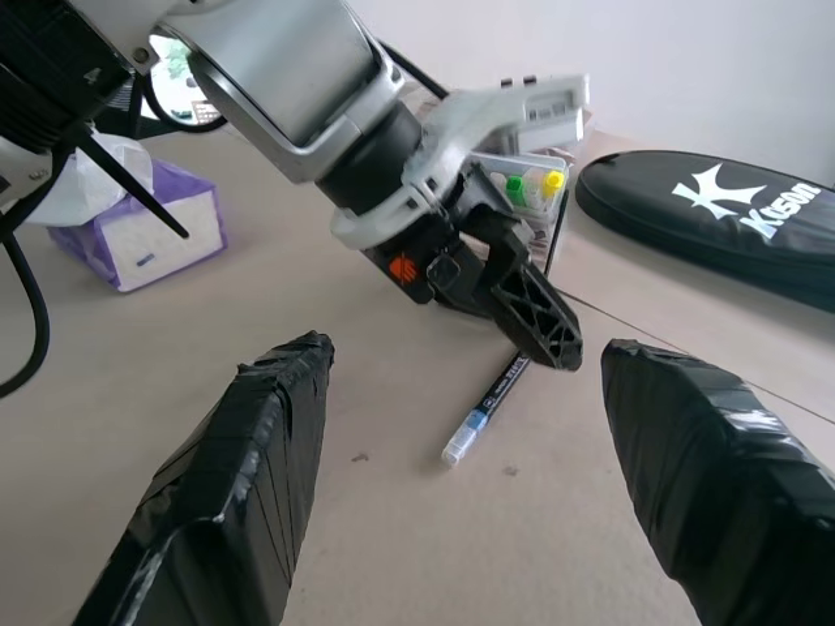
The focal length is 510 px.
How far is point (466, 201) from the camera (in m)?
0.216
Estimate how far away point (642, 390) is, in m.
0.085
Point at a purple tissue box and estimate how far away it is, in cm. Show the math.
Pixel: (125, 244)
Edge pixels: (92, 267), (216, 188)
Size in the image = √((216 − 92)² + (267 − 188)²) = 147 px
True size ≈ 10.1 cm
Depth = focal length × true size ÷ size in the image = 510 × 10.1 ÷ 147 = 35.0 cm
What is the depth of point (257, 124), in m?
0.168
